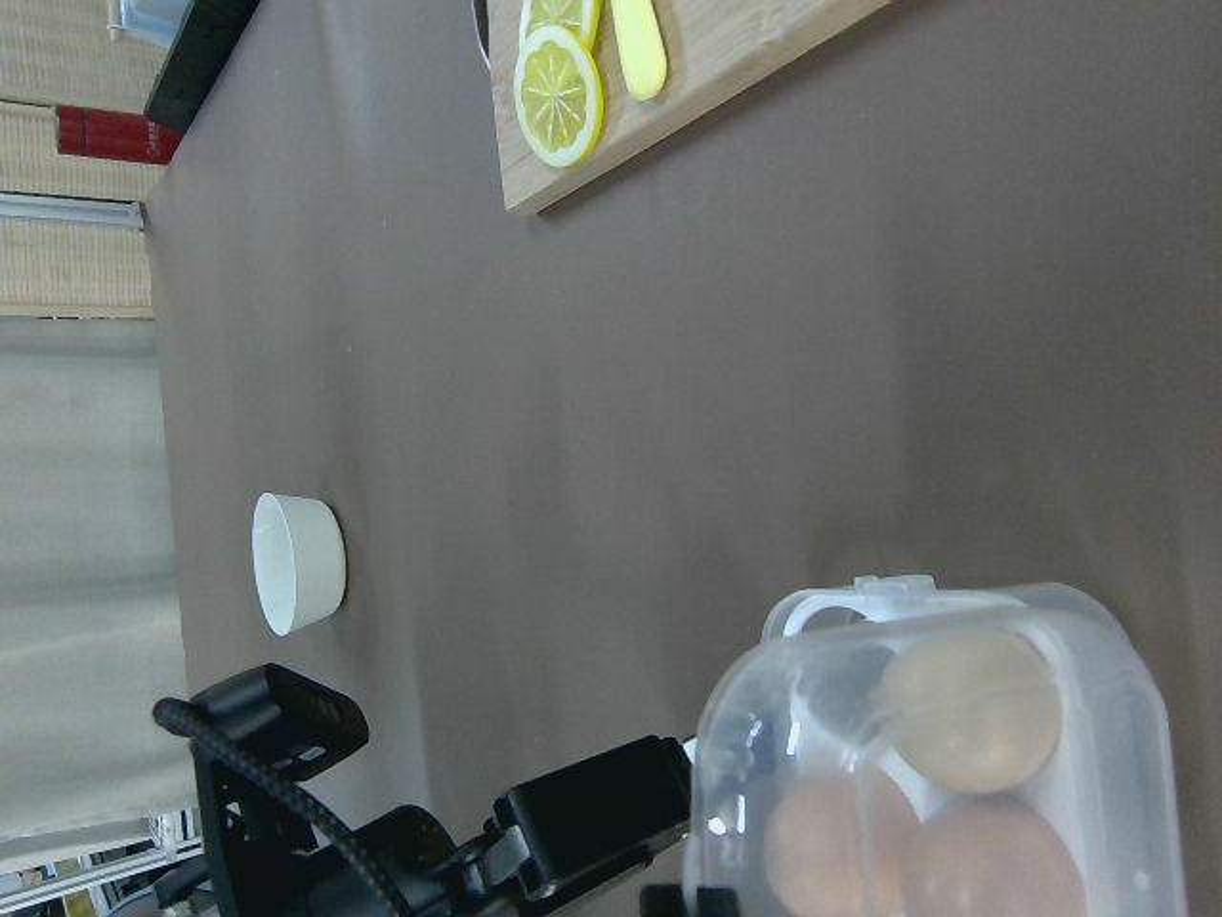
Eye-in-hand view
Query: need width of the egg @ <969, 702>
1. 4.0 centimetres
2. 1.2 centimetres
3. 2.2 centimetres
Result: 1.
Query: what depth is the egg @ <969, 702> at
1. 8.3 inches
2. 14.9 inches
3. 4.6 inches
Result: 1.
